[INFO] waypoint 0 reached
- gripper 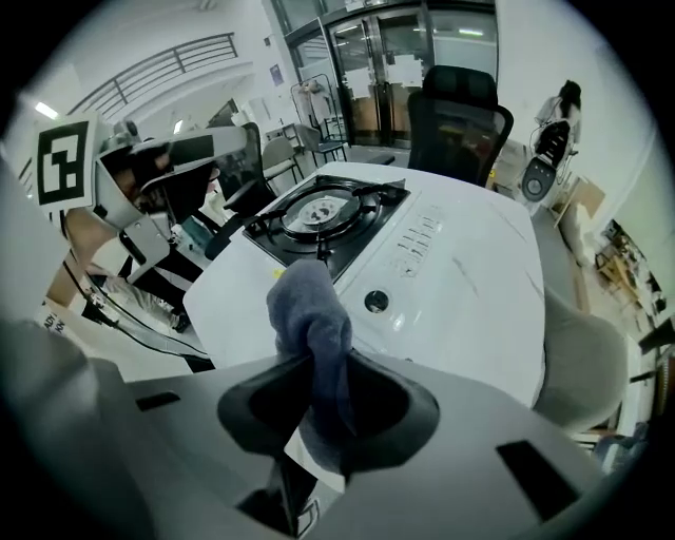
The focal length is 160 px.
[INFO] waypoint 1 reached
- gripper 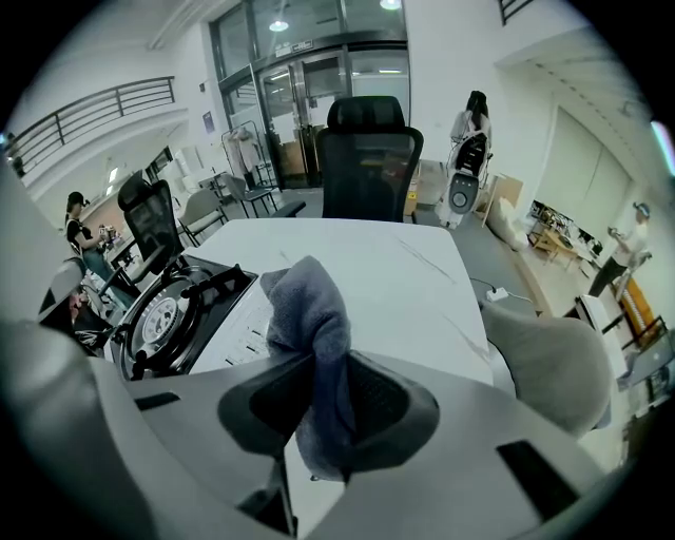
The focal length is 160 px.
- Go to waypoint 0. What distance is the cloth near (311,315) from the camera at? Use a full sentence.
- From the look of it, the cloth near (311,315) is 3.8 inches from the camera.
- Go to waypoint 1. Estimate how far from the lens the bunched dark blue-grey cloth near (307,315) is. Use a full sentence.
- From the lens, the bunched dark blue-grey cloth near (307,315) is about 4.1 inches away.
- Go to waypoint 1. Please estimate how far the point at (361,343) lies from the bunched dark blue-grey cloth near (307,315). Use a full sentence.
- Measured in 3D, the distance from the point at (361,343) to the bunched dark blue-grey cloth near (307,315) is 4.6 inches.
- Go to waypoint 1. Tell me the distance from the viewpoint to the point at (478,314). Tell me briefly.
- The point at (478,314) sits 7.5 inches from the camera.
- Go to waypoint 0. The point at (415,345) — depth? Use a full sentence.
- The point at (415,345) has a depth from the camera of 7.2 inches.
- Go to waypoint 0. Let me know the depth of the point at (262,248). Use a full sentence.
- The image puts the point at (262,248) at a depth of 8.8 inches.
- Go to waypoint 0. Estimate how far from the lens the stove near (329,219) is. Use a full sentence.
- The range from the camera to the stove near (329,219) is 8.8 inches.
